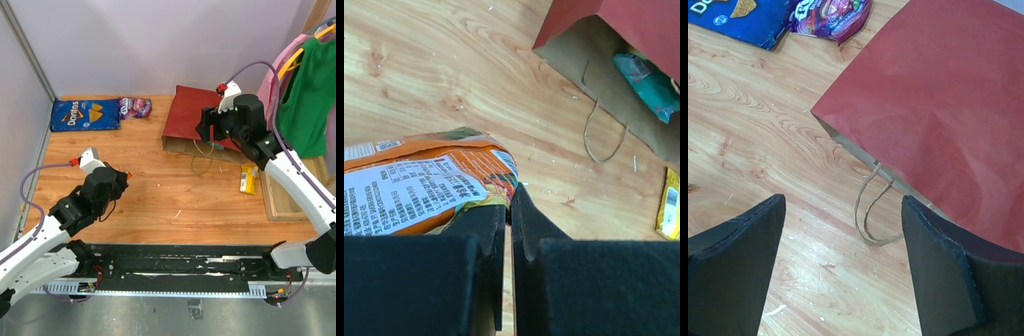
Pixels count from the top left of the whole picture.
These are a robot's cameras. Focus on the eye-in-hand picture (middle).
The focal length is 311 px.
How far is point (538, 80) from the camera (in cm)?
40.8
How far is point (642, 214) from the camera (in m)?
0.492
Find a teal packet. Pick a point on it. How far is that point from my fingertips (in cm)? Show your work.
Where the fingertips would meet: at (508, 187), depth ≈ 14.9 cm
Teal packet: at (641, 82), depth ≈ 48.4 cm
Ahead = object depth - fingertip depth = 48.4 - 14.9 = 33.5 cm
Right of the fingertips ≈ 20.6 cm
Down from the fingertips ≈ -12.2 cm
Total distance = √(ahead² + right² + down²) = √(33.5² + 20.6² + (-12.2)²) = 41.2 cm
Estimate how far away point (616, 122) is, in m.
0.485
